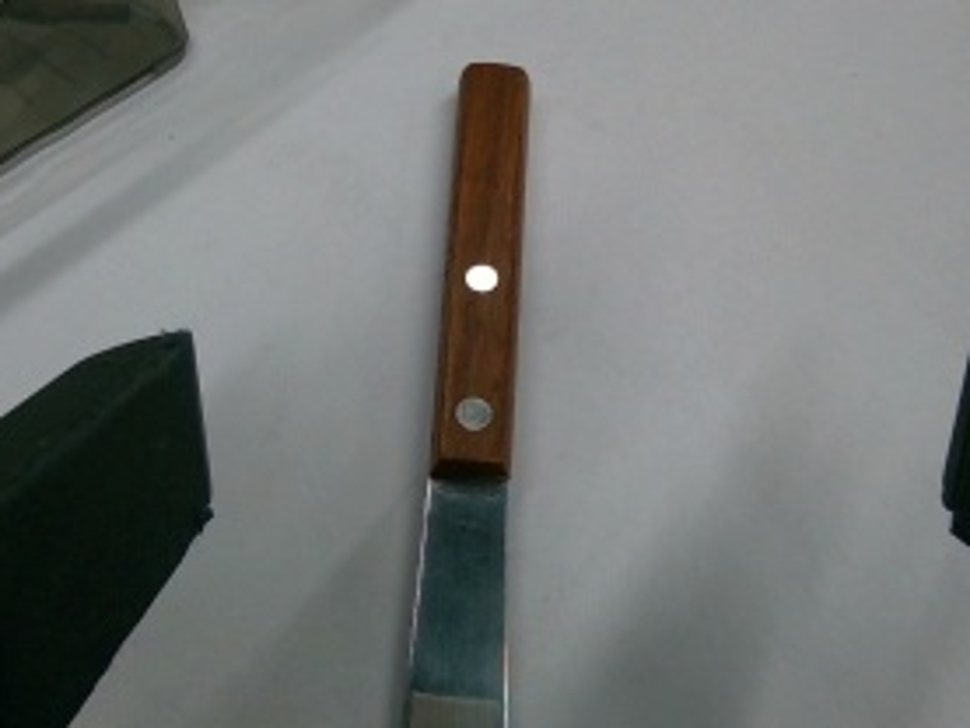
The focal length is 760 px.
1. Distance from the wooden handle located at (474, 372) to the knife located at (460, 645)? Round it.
~4 cm
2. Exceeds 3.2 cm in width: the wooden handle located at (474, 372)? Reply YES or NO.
NO
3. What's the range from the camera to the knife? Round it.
~11 cm
